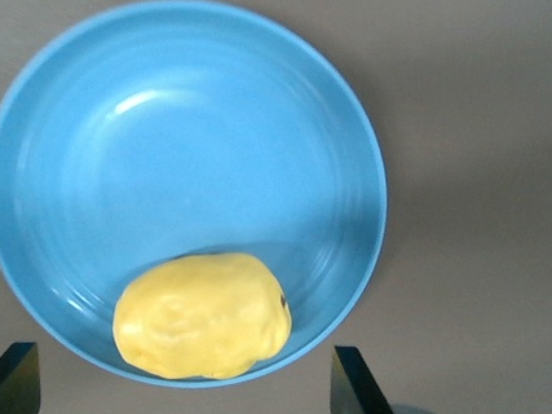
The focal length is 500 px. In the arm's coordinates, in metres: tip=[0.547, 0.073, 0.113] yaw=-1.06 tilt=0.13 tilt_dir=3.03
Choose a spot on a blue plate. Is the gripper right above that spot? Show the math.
Blue plate: pixel (177, 127)
Spot straight below the gripper: (212, 253)
Offset right in the picture ≈ -0.019 m
Offset up in the picture ≈ 0.061 m
Picture right, in the arm's axes = (cos(yaw), sin(yaw)) = (cos(-1.06), sin(-1.06)) = (0.489, -0.872)
Picture up, in the arm's axes = (-sin(yaw), cos(yaw)) = (0.872, 0.489)
Move = offset right · picture right + offset up · picture up = -0.019 · (0.489, -0.872) + 0.061 · (0.872, 0.489) = (0.044, 0.046) m
Goal = tip + move = (0.547, 0.073) + (0.044, 0.046) = (0.591, 0.119) m
Distance to move = √(0.044² + 0.046²) = 0.064 m
Lined up (within 0.02 m)? 0.064 ≥ 0.02, so no
